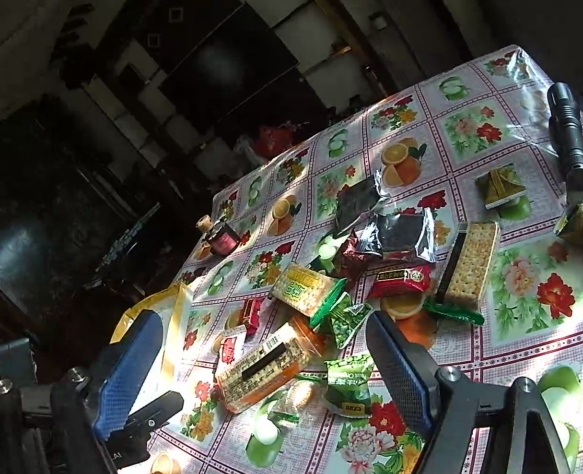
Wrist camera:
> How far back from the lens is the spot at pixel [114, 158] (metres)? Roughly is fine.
3.09 m
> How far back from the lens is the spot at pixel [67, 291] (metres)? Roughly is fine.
2.38 m
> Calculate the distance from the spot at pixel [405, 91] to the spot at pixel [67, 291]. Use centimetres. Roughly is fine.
328 cm
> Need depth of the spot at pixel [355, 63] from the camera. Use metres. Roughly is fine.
2.01 m
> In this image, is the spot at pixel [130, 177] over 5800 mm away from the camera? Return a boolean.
false
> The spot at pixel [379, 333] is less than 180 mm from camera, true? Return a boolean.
true
